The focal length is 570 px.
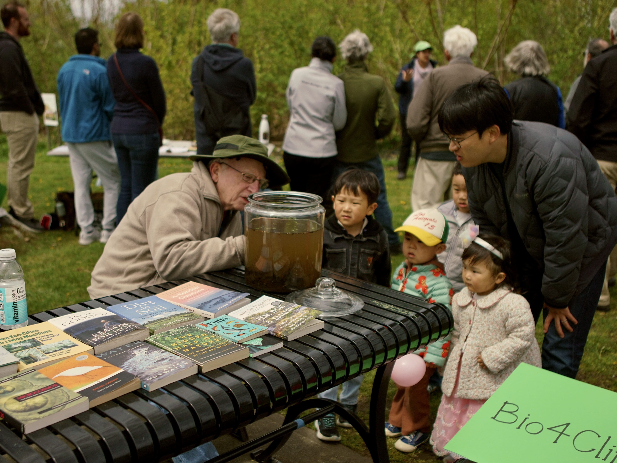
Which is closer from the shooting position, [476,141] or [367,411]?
[476,141]

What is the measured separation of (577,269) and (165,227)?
5.47ft

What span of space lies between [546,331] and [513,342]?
10.0 inches

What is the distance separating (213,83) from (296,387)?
163 inches

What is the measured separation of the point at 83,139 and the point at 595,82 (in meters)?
4.75

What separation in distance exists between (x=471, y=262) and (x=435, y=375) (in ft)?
3.51

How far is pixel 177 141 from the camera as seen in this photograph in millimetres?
8560

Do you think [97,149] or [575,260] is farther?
[97,149]

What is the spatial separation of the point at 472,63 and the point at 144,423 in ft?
13.5

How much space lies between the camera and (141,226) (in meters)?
2.40

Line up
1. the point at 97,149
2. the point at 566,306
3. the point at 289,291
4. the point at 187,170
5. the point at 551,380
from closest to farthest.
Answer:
the point at 551,380 < the point at 289,291 < the point at 566,306 < the point at 97,149 < the point at 187,170

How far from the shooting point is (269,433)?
2.09 m

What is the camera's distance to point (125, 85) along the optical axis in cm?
540

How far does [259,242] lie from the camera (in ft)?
6.53

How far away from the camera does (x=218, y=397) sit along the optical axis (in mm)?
1342

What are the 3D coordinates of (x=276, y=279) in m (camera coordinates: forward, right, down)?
(2.01, -0.11, 0.17)

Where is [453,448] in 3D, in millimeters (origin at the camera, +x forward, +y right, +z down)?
(1318, 336, 504)

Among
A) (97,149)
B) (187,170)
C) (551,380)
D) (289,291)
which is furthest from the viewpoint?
(187,170)

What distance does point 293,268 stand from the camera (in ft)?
6.58

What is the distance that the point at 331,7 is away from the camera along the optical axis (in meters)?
11.6

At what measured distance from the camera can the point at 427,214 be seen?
112 inches

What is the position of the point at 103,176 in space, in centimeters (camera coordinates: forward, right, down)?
(612, -220, -59)

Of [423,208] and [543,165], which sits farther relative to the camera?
[423,208]
